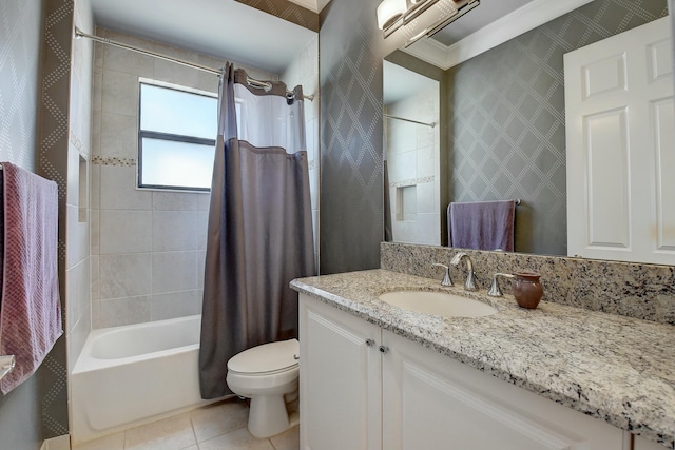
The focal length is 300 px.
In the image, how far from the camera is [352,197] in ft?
6.27

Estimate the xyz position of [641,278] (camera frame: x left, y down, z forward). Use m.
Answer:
(-0.83, 0.15, 0.81)

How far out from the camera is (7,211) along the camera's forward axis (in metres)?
0.89

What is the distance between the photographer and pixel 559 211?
3.27ft

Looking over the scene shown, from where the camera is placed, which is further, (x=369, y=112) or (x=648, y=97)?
(x=369, y=112)

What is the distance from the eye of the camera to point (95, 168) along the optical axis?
2.12m

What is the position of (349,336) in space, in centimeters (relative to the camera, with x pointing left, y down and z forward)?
(-4, 39, 103)

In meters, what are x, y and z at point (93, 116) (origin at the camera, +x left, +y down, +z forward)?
(1.73, -0.77, 2.11)

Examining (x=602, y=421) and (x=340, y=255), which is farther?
(x=340, y=255)

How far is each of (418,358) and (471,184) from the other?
0.79 metres

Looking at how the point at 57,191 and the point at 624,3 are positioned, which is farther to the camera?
the point at 57,191

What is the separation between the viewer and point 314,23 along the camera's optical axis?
222 centimetres

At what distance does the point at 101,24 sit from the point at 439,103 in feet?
7.95

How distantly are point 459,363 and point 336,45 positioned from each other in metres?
2.08

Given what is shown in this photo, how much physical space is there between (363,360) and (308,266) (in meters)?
1.17

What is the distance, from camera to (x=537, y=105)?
1.05 metres

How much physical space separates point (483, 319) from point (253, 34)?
2402 millimetres

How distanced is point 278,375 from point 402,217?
105 centimetres

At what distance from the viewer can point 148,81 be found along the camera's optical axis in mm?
2324

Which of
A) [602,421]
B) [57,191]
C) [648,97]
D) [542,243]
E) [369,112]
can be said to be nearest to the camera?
[602,421]

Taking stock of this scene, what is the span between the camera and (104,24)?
2111 mm

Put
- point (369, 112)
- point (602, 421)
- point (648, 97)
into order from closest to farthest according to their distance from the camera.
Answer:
point (602, 421) < point (648, 97) < point (369, 112)

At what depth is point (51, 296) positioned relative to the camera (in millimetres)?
1180
